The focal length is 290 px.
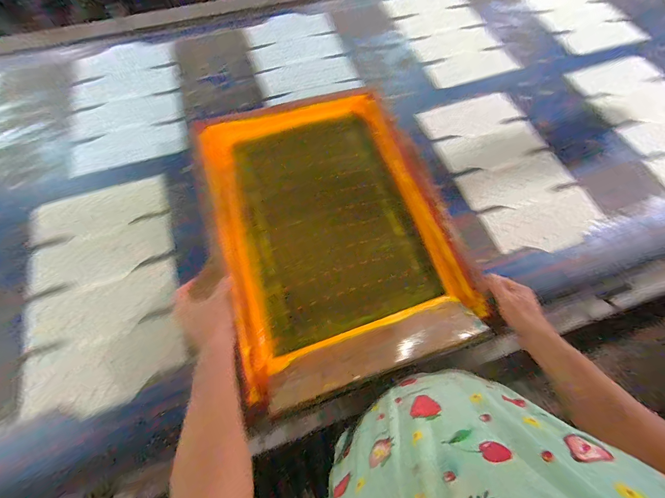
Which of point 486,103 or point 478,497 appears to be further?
point 486,103

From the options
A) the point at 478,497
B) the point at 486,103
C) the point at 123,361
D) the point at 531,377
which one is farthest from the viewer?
the point at 486,103

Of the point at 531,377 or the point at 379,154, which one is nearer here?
the point at 531,377

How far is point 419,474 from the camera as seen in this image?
0.285 meters

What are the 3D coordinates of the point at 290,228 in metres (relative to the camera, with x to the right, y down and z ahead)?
(-0.100, -0.047, 0.671)

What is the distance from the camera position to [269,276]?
0.617 meters

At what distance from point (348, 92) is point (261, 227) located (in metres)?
0.535

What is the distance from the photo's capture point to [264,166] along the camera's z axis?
73.1 centimetres

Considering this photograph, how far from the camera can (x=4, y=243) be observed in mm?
719

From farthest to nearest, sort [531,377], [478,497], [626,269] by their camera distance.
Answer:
[626,269] → [531,377] → [478,497]

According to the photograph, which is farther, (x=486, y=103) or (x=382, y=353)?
(x=486, y=103)

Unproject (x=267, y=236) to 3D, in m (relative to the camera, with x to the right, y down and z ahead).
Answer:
(-0.150, -0.027, 0.660)

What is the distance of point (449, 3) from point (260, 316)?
3.991ft

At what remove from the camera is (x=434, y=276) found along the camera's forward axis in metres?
0.614

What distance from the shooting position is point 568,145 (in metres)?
0.849

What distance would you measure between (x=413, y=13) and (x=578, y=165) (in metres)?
0.761

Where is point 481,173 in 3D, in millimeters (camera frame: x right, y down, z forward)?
(380, -192, 734)

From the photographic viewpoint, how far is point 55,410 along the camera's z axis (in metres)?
0.501

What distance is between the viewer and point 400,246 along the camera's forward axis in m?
0.633

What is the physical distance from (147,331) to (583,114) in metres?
1.199

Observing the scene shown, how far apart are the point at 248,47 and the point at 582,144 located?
3.487 feet

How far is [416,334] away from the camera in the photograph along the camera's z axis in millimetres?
541

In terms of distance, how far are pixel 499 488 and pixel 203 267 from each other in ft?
1.847
